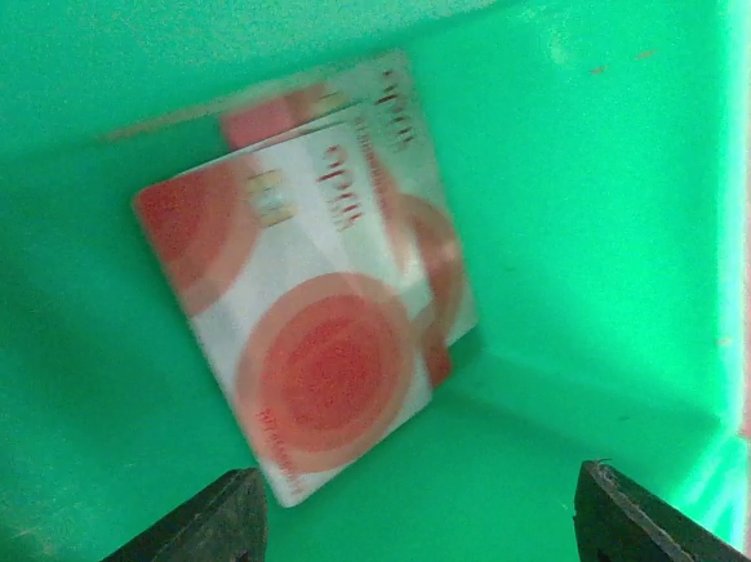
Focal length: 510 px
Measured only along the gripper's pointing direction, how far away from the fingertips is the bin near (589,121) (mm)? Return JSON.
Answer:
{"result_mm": 40}
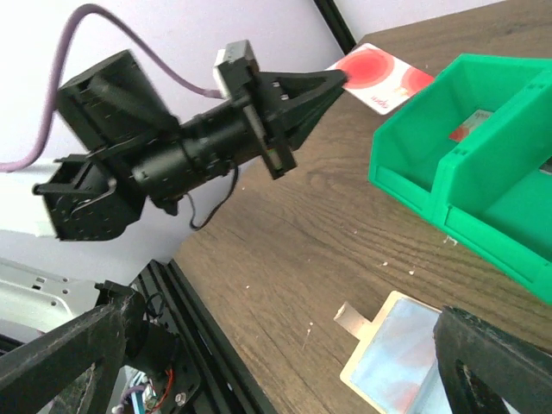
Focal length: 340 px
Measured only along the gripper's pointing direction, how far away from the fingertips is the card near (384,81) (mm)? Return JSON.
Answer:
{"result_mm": 236}
